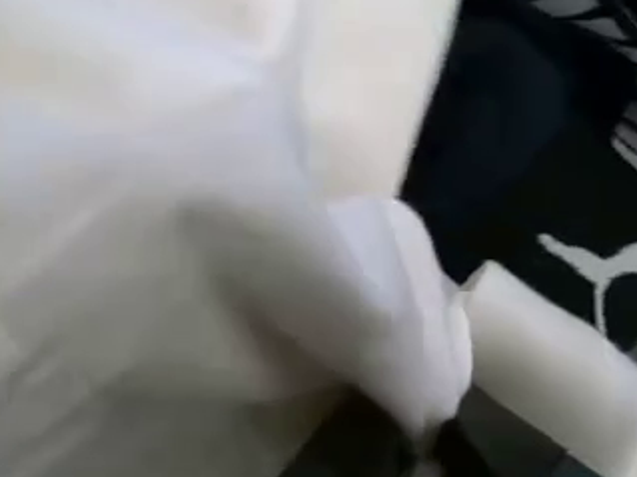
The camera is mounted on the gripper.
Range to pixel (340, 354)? 3.7 in or so.
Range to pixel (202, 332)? 3.7 in or so.
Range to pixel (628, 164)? 5.4 in or so.
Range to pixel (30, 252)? 3.6 in or so.
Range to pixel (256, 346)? 3.8 in or so.
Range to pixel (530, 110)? 5.2 in or so.
